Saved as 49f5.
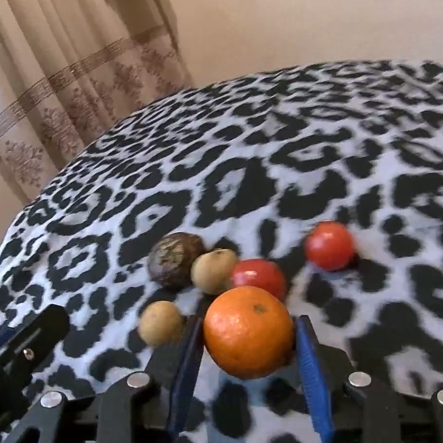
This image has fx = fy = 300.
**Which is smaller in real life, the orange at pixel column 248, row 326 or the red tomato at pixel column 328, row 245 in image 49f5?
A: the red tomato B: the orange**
A

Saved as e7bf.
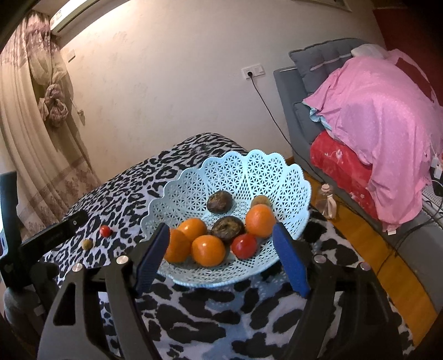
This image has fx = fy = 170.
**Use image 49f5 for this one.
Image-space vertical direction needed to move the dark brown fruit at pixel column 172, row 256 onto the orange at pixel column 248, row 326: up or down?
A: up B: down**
B

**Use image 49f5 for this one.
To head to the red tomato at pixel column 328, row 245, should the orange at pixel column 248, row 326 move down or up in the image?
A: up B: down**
A

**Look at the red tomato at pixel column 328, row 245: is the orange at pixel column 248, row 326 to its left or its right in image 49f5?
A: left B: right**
A

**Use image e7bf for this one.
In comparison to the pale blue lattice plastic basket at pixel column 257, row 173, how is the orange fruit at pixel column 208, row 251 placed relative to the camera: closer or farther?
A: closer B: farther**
A

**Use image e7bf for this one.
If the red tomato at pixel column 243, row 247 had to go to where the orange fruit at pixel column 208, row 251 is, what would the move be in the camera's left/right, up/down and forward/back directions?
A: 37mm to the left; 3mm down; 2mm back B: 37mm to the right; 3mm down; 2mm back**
A

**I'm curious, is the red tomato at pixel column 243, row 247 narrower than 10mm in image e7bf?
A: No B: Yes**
A

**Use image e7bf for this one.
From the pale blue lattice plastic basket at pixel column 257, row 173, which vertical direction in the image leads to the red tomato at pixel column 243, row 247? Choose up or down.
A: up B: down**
B

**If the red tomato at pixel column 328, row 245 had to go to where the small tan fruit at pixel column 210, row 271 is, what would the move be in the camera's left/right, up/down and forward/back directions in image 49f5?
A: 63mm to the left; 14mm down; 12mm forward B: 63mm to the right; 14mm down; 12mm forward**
A

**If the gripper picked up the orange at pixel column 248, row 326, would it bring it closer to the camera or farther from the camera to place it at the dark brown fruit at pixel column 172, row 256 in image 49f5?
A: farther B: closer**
A

